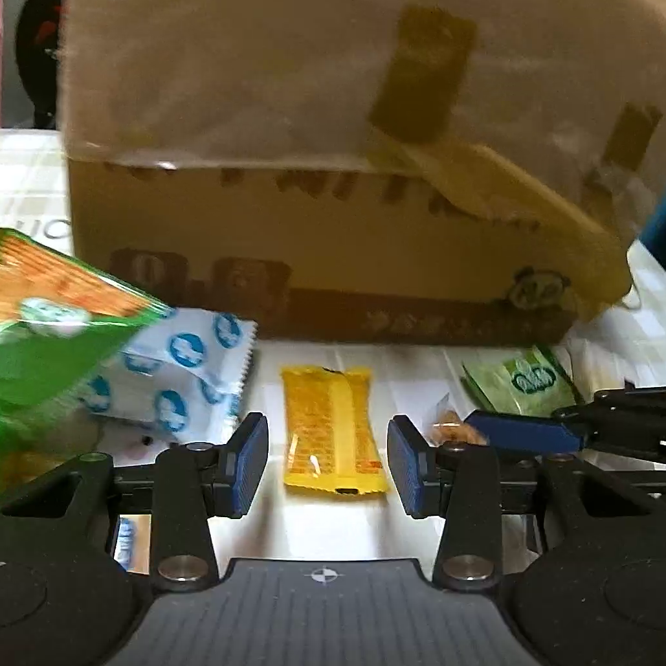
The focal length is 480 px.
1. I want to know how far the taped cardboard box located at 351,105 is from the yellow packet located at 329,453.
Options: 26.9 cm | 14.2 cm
14.2 cm
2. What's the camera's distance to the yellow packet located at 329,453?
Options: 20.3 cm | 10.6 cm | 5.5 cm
20.3 cm
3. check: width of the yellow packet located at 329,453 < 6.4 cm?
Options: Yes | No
Yes
